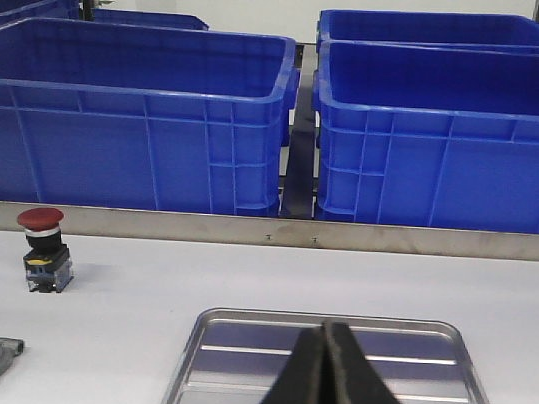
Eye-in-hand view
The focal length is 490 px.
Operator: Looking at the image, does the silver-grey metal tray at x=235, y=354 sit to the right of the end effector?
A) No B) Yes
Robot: A) No
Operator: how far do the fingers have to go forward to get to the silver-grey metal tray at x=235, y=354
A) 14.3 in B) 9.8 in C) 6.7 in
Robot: B) 9.8 in
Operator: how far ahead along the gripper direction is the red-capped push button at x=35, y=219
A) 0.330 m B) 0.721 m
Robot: A) 0.330 m
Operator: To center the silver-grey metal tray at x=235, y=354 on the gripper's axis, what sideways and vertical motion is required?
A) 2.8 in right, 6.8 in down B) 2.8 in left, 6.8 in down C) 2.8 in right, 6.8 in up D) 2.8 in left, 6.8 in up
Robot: B) 2.8 in left, 6.8 in down
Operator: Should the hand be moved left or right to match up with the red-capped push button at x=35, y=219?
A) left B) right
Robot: A) left
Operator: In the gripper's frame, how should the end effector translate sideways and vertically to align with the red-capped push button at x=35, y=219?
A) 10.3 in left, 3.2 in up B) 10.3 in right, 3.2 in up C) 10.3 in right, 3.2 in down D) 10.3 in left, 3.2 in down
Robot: D) 10.3 in left, 3.2 in down
